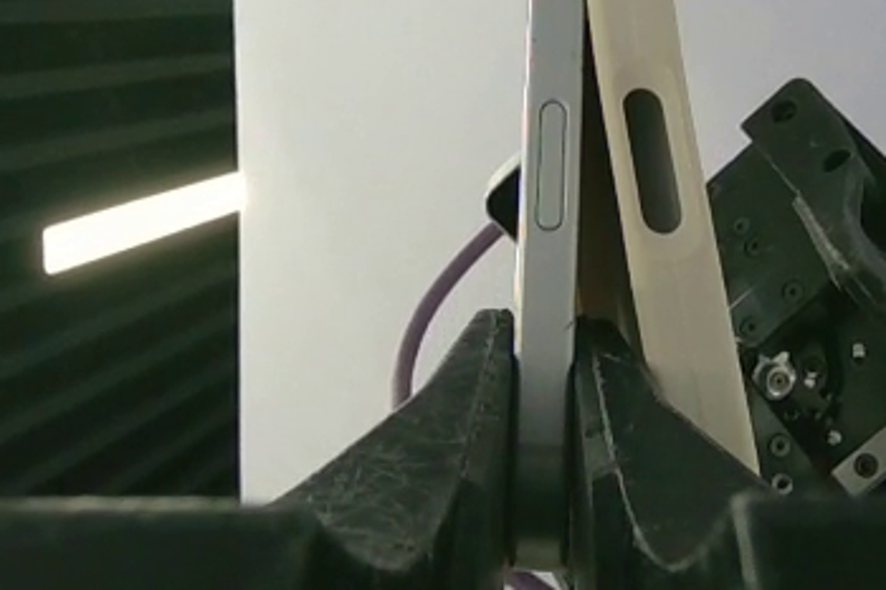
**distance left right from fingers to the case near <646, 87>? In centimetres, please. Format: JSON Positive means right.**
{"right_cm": 1.3}

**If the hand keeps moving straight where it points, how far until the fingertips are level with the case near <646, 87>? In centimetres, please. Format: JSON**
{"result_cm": 1.2}

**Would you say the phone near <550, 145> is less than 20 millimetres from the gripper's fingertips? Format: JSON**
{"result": false}

